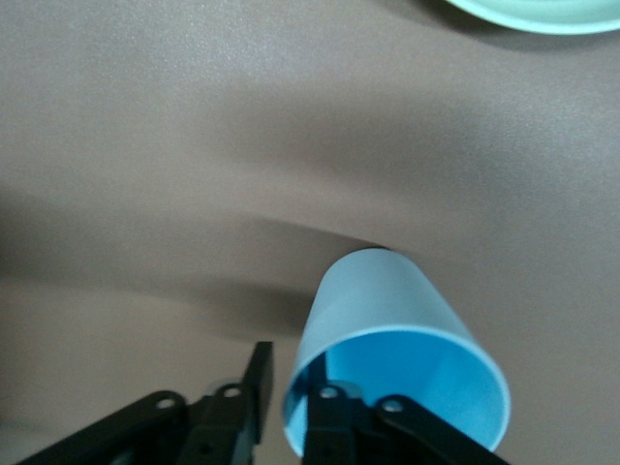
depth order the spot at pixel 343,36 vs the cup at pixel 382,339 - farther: the cup at pixel 382,339
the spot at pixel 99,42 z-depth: 6 inches
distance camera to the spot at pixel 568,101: 7 inches
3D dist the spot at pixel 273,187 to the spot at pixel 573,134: 6 inches
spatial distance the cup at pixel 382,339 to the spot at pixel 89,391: 7 inches
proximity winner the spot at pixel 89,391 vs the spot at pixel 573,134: the spot at pixel 573,134
